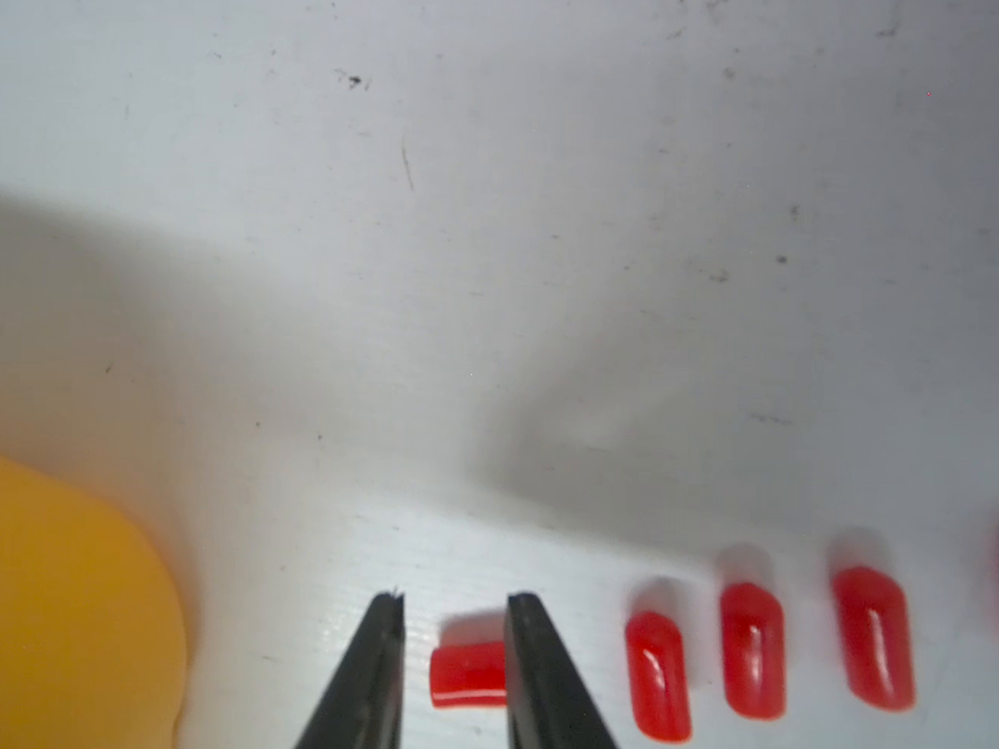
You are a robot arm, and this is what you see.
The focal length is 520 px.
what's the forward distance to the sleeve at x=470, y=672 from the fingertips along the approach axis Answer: About 0.013 m.
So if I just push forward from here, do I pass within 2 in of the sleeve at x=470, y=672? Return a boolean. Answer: True
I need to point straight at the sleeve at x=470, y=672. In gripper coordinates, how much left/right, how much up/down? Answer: 0.006 m right, 0.034 m down.
